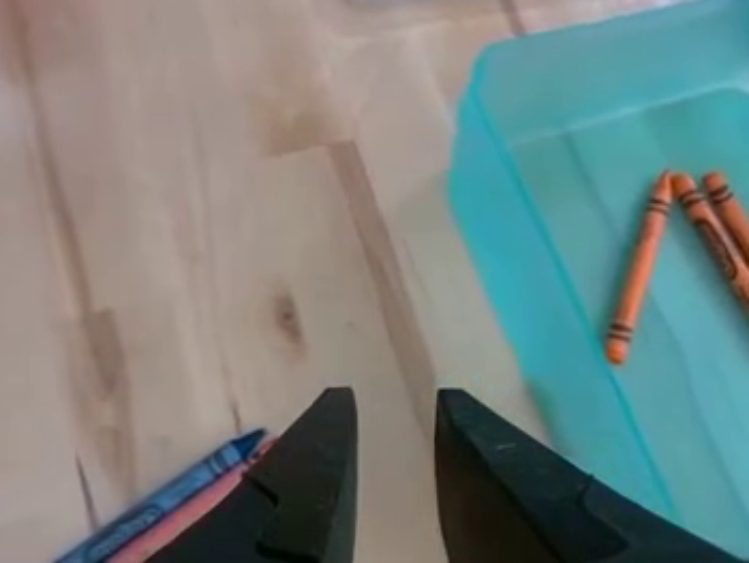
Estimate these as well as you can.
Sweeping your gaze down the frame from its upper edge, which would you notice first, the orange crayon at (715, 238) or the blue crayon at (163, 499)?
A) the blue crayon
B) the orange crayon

B

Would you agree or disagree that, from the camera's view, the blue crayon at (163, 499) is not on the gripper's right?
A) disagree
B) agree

B

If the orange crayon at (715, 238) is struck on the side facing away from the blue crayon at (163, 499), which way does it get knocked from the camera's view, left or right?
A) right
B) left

B

